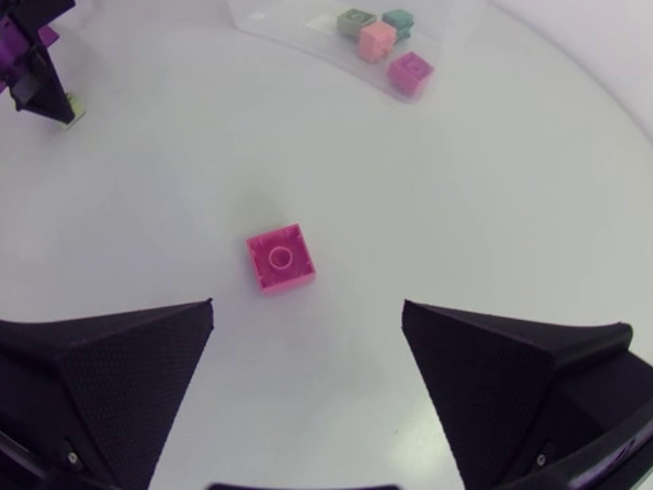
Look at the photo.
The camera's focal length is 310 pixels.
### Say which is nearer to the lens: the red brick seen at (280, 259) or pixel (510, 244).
The closer one is the red brick seen at (280, 259).

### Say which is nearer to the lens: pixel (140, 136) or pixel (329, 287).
The closer one is pixel (329, 287).

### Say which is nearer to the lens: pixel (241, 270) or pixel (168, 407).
The closer one is pixel (168, 407).

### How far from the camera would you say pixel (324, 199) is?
Somewhere near 210 millimetres.

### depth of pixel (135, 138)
Around 221 millimetres.

